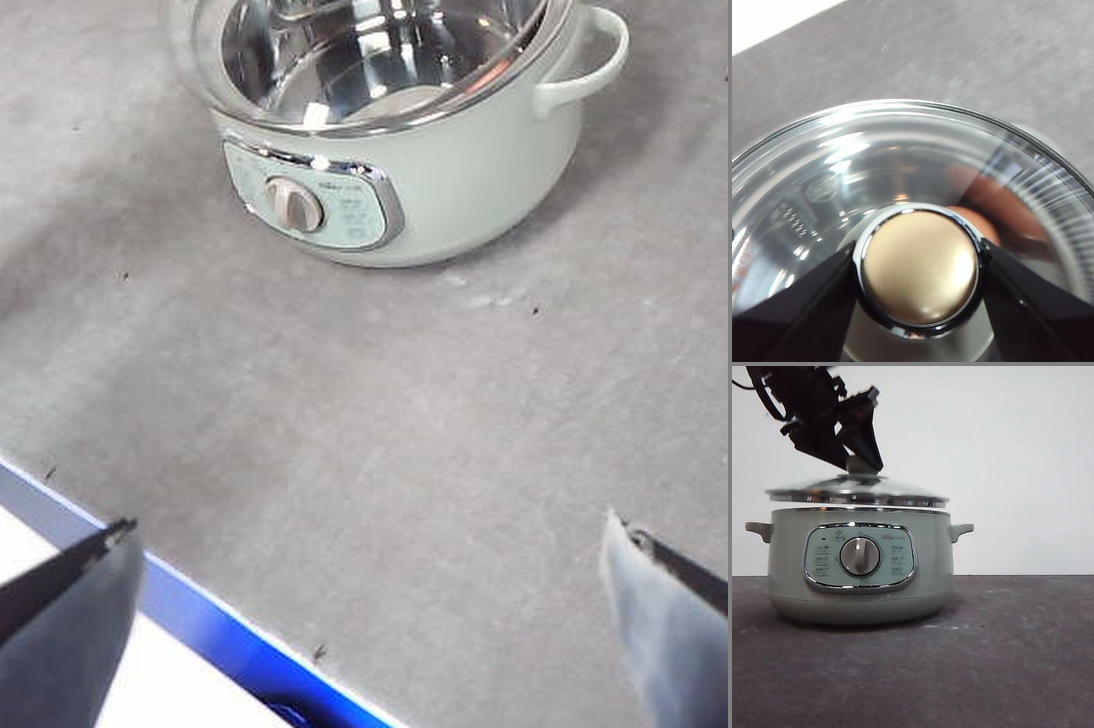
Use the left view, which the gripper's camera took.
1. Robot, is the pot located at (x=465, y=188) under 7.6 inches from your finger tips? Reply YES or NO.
NO
